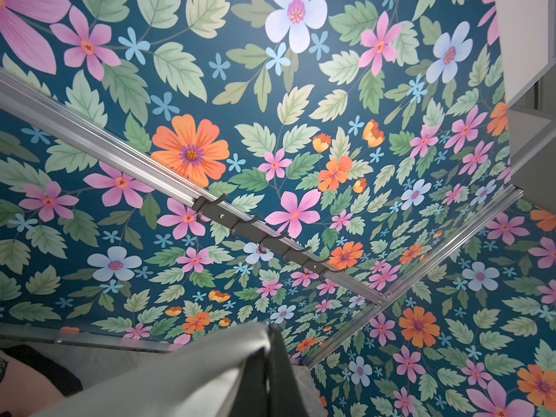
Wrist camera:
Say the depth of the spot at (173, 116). 0.338 m
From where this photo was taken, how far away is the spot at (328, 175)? 0.490 m
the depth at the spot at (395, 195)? 0.591 m
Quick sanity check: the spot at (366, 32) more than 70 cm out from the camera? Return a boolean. false
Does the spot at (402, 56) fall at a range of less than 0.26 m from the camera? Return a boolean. false
